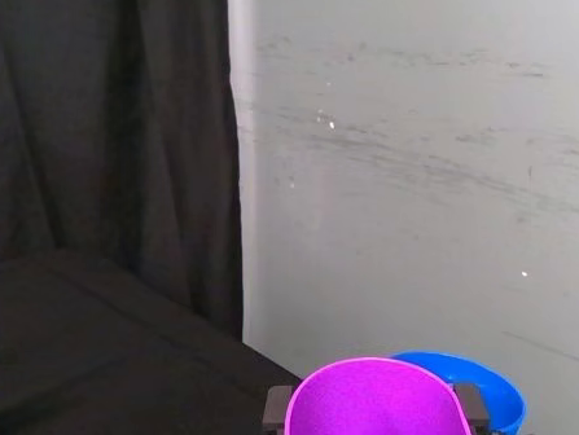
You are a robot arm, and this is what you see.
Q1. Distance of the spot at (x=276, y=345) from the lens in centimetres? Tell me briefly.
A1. The distance from the camera to the spot at (x=276, y=345) is 103 cm.

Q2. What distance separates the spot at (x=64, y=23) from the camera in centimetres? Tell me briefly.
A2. From the viewpoint of this photo, the spot at (x=64, y=23) is 71 cm away.

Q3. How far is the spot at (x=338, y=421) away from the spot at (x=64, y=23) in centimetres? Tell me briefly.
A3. The straight-line distance between the spot at (x=338, y=421) and the spot at (x=64, y=23) is 71 cm.

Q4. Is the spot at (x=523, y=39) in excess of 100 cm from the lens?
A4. No.

